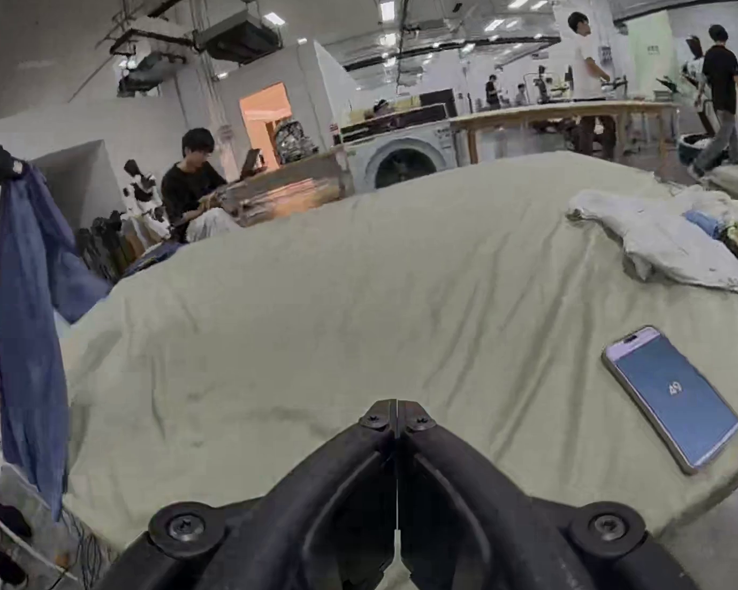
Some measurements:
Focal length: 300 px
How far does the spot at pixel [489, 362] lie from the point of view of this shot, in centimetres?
~28.4cm

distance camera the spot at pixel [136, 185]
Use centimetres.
~302.3cm

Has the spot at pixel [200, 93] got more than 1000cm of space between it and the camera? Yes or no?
no

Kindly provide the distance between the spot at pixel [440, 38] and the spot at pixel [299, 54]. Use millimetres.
~3870mm

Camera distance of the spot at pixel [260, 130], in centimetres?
~578.3cm

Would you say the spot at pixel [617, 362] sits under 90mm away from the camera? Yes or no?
no

